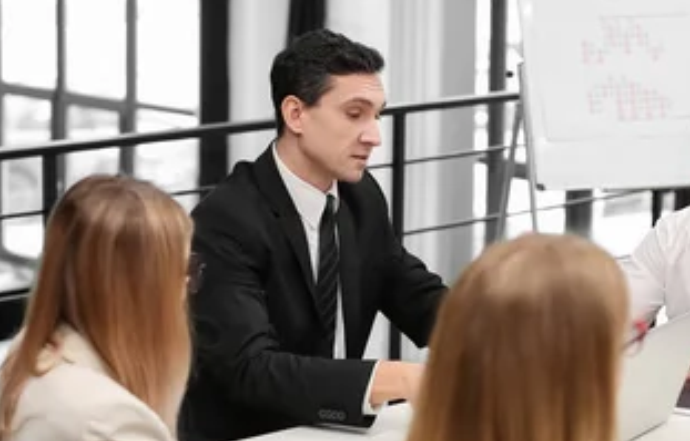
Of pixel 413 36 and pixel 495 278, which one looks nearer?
pixel 495 278

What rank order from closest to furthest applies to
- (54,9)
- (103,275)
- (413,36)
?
(103,275)
(413,36)
(54,9)

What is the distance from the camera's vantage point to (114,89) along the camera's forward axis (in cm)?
983

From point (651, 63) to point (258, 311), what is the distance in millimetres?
1937

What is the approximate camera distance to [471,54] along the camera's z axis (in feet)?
27.7

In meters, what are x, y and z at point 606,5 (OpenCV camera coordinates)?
(0.65, -0.53, 4.37)

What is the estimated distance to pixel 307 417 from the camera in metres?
2.66

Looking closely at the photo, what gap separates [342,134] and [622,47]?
1639mm

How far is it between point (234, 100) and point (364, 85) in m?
6.04

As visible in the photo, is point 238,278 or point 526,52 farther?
point 526,52

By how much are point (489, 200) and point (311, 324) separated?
568 cm

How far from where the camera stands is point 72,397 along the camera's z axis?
1913mm

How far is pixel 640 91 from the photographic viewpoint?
4.38 metres

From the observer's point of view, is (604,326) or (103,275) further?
(103,275)

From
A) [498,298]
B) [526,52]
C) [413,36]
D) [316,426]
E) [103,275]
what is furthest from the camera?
[413,36]

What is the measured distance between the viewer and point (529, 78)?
4290mm

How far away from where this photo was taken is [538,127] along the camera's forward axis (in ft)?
14.1

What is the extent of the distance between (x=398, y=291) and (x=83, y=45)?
284 inches

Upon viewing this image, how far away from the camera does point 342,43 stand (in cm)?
298

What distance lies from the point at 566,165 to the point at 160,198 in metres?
2.46

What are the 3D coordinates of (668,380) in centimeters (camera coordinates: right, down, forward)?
(48, 24, 261)

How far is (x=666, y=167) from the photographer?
439 cm

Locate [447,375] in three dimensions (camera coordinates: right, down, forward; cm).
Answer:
(8, 13, 145)
